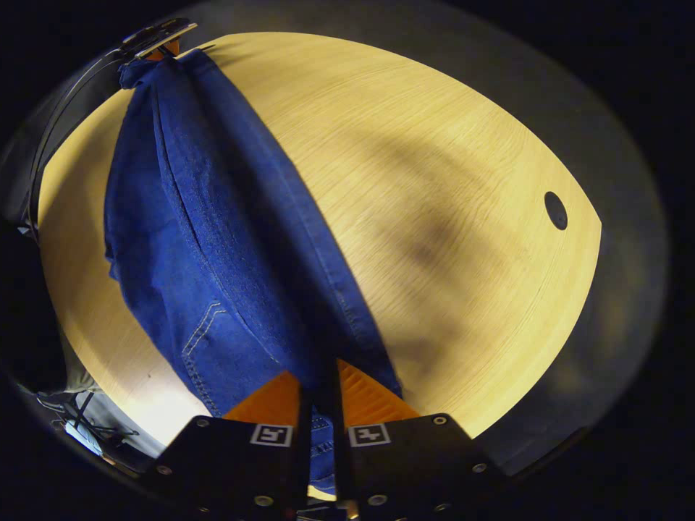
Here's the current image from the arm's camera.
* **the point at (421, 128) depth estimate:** 17.1 cm
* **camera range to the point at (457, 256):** 16.4 cm
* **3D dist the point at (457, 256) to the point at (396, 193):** 7.0 cm
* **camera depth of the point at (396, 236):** 16.2 cm
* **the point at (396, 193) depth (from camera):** 16.4 cm
